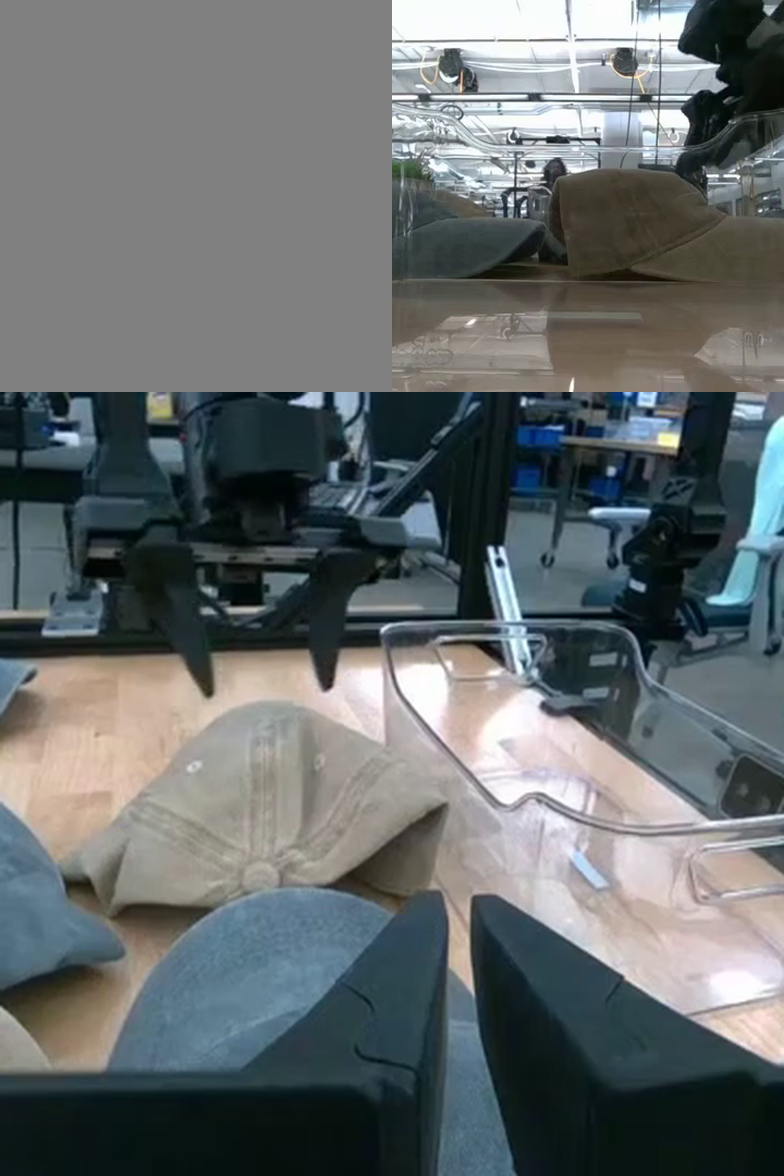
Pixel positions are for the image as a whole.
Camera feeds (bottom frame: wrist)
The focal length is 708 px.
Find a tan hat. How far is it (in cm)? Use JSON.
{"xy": [259, 817], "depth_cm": 35.6}
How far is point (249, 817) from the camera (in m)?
0.356
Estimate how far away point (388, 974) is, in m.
0.076
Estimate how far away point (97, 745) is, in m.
0.510
